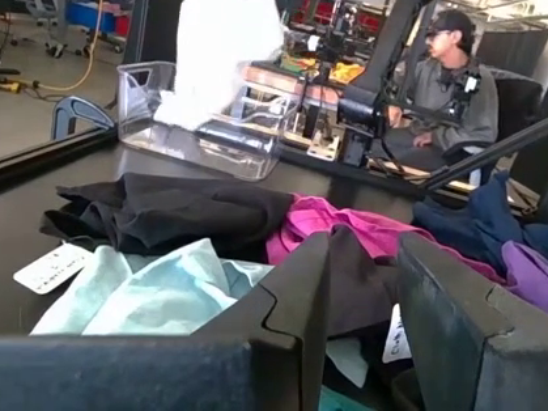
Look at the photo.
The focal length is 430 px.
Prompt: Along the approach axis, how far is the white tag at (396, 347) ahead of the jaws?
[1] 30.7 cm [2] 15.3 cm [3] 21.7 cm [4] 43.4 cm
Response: 2

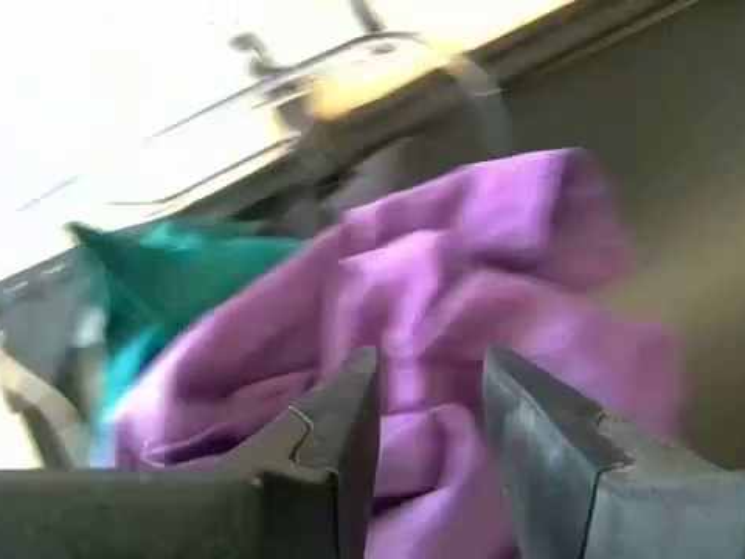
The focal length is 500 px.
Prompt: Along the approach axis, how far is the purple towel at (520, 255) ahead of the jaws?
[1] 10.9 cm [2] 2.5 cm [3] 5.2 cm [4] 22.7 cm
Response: 3

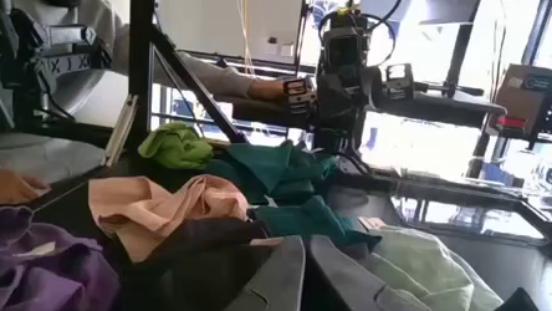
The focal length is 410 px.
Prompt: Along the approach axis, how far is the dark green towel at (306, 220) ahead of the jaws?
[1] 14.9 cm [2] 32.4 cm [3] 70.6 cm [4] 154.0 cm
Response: 2

